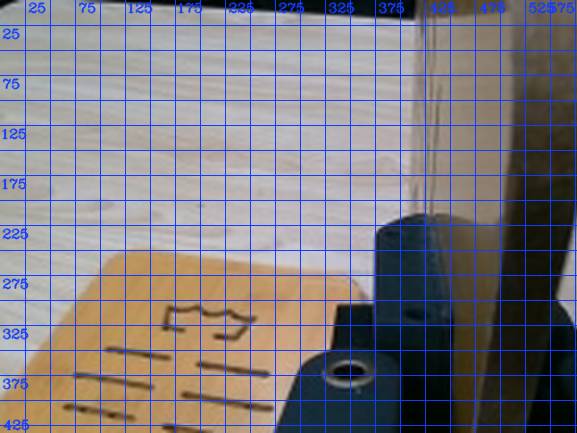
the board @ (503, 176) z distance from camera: 48 mm
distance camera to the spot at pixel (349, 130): 396 mm
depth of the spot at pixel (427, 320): 83 mm
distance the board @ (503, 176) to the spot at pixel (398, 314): 41 mm
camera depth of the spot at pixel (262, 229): 349 mm
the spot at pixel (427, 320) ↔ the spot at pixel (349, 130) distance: 320 mm
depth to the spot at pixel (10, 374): 318 mm
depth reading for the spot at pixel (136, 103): 485 mm
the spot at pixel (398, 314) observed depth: 85 mm
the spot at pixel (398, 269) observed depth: 98 mm
